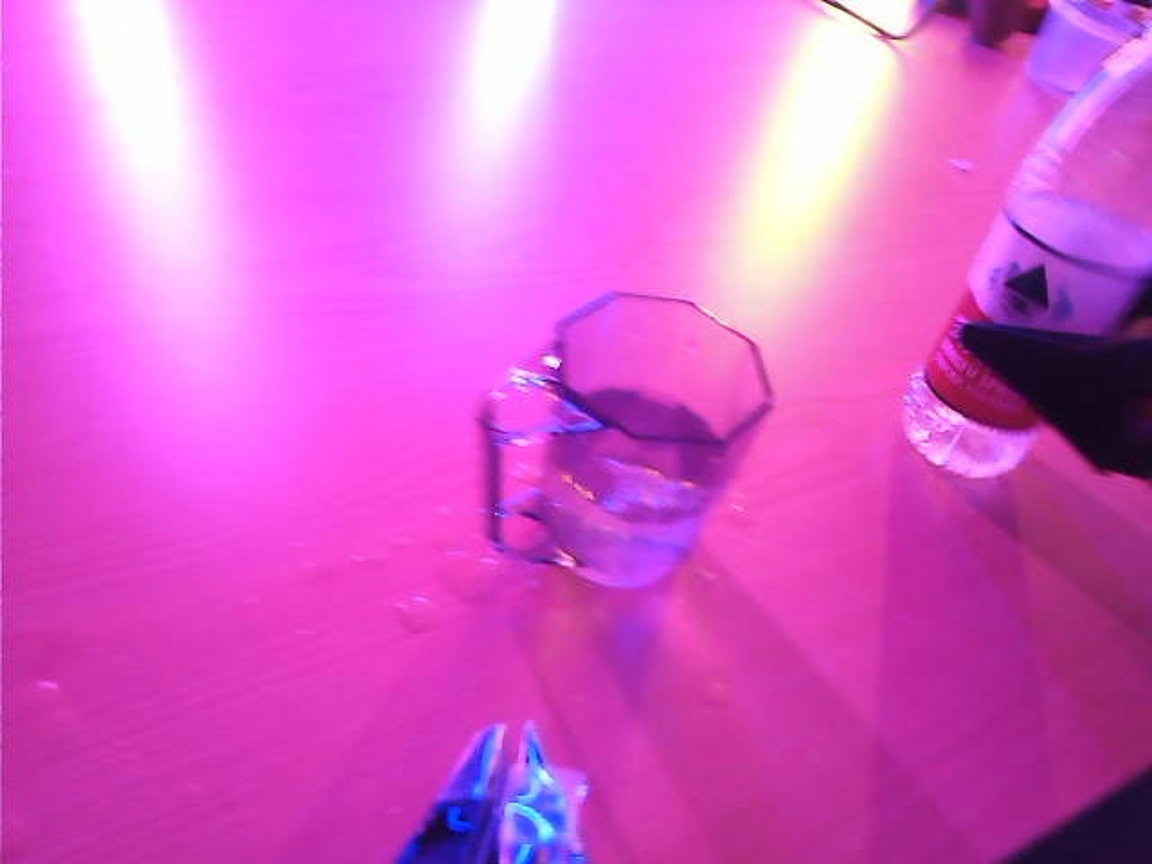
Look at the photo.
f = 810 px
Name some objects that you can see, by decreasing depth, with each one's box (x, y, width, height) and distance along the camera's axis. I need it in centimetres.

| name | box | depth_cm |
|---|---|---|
| white plastic container | [1026, 0, 121, 94] | 84.9 |
| clear glass mug | [481, 293, 291, 294] | 27.8 |

